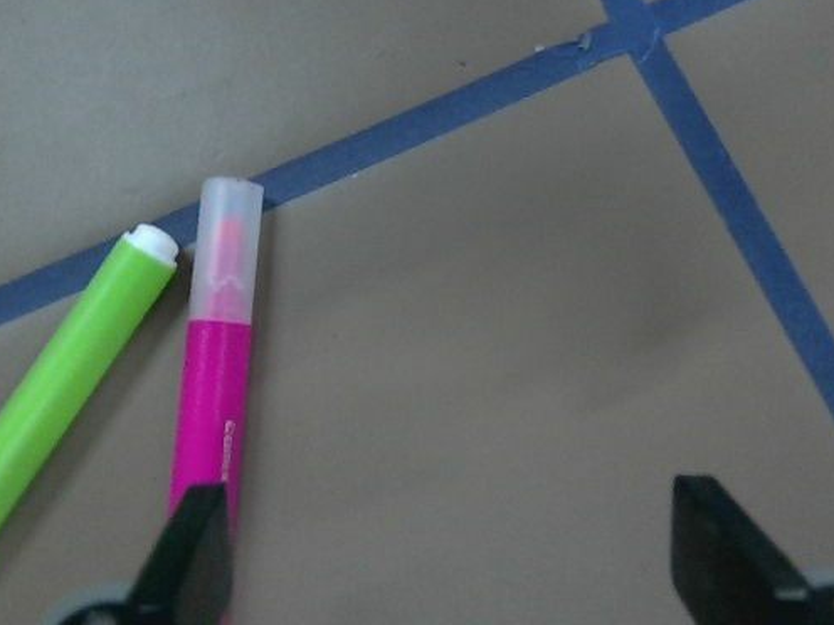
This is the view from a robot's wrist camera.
The horizontal offset in the image from the tool tip to the pink pen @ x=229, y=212 is 51 mm to the left.
In the pointing direction, the distance still to close between the jaws and the pink pen is 39 mm.
In image space, the end effector points at the pink pen after moving up.
